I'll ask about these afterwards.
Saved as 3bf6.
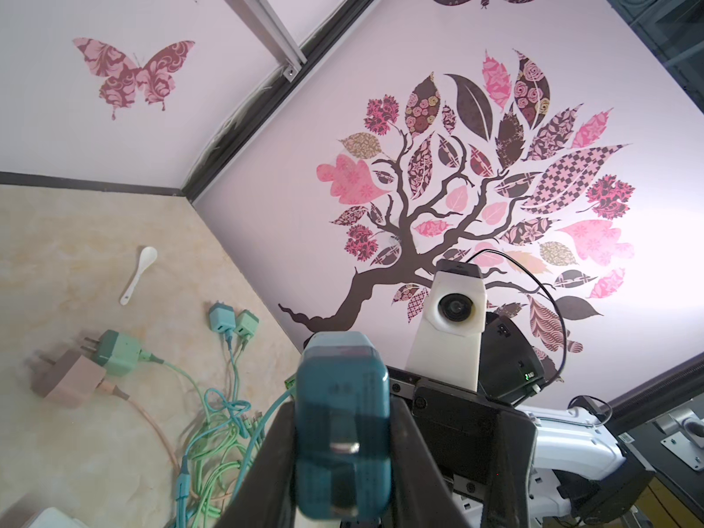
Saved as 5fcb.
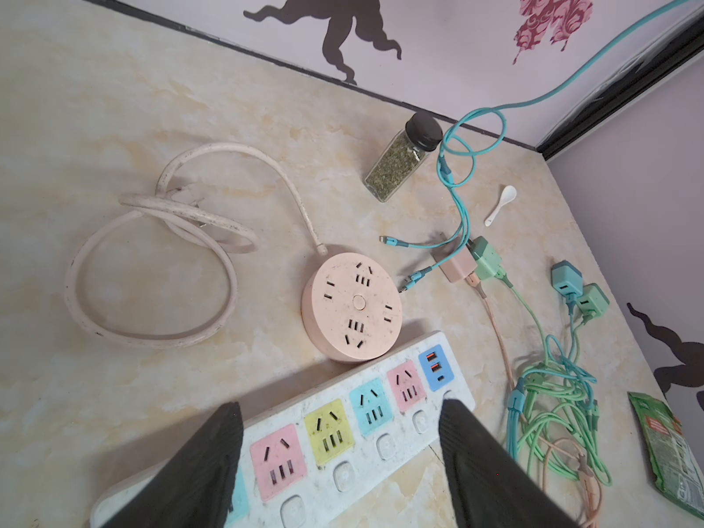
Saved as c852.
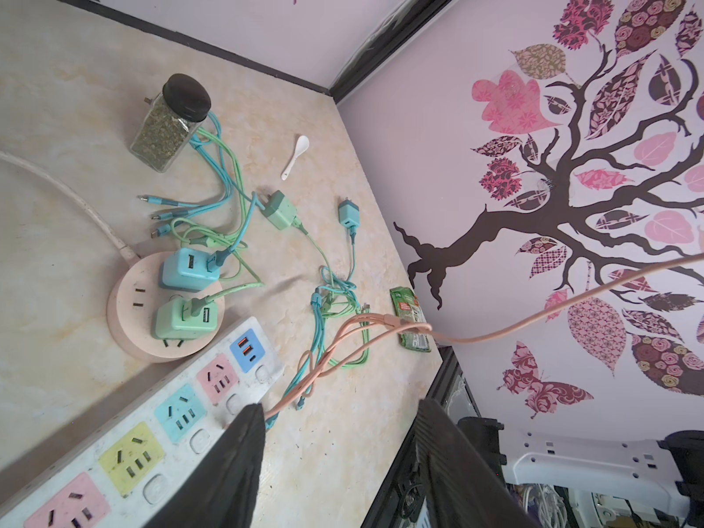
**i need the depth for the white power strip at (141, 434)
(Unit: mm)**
about 237 millimetres

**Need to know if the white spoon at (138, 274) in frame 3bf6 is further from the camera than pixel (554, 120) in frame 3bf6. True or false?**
false

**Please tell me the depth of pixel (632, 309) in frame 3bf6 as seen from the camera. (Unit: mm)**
about 658 millimetres

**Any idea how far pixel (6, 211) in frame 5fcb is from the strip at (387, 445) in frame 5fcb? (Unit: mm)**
about 342 millimetres

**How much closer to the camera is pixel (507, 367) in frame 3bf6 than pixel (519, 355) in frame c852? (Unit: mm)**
478 millimetres

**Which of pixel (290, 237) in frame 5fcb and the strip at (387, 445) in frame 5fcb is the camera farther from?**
pixel (290, 237) in frame 5fcb

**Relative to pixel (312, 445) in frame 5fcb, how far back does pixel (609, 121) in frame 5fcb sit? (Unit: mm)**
about 443 millimetres

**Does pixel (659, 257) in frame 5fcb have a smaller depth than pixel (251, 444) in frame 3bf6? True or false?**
false

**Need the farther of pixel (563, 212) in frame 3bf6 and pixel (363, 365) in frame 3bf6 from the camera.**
pixel (563, 212) in frame 3bf6

